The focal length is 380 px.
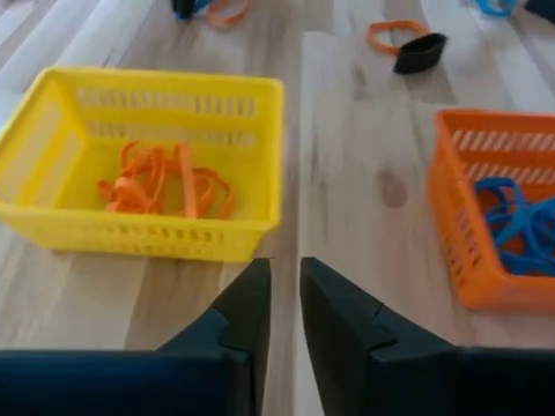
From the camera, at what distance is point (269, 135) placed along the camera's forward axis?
22.4 centimetres

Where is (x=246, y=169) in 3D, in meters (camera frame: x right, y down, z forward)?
(-0.022, -0.027, 0.259)

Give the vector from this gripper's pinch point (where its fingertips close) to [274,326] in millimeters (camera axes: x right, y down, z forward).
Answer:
(-5, 43, 89)

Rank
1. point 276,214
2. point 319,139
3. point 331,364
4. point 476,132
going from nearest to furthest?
point 331,364 < point 276,214 < point 476,132 < point 319,139

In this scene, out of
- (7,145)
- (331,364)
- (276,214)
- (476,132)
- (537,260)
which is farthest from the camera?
(476,132)

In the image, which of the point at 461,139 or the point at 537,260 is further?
the point at 461,139

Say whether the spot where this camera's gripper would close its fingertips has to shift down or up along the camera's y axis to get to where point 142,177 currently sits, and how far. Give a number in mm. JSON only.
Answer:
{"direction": "up", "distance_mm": 40}

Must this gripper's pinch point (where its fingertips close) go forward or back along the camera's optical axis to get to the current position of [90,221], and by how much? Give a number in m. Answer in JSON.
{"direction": "forward", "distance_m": 0.057}

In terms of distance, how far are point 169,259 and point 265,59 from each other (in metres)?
0.219

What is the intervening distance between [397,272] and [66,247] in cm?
19.3

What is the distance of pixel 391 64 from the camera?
0.353 meters

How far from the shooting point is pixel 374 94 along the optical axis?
1.066ft

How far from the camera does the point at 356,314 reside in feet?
0.233

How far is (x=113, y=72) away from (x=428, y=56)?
26.5 centimetres

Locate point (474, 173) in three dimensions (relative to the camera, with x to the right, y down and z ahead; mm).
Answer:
(131, -23, 257)

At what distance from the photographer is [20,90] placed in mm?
299

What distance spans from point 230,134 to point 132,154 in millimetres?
66

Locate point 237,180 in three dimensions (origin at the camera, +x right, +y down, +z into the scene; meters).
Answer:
(-0.027, -0.018, 0.253)

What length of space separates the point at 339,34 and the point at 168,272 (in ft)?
0.977

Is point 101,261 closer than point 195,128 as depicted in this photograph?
Yes

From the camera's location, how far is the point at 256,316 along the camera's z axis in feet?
0.226

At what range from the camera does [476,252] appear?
7.32 inches

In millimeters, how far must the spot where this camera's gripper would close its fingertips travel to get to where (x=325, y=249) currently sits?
122

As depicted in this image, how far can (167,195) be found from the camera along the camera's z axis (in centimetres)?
23.9

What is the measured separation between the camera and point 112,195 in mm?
217

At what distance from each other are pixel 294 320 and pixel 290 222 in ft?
0.209
